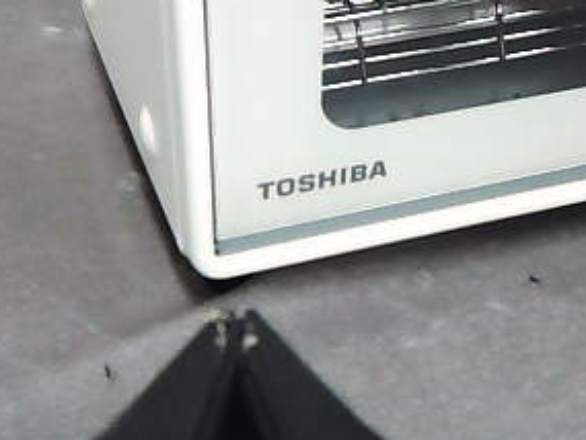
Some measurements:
How far do you reckon pixel (x=286, y=247) is from pixel (x=118, y=268)? I need it in metres.
approx. 0.072 metres

Could you check if pixel (x=81, y=52) is closer to the camera than 0.22 metres?
no

Depth of pixel (x=223, y=255) from the viewer? I need it in metres.
approx. 0.277 metres

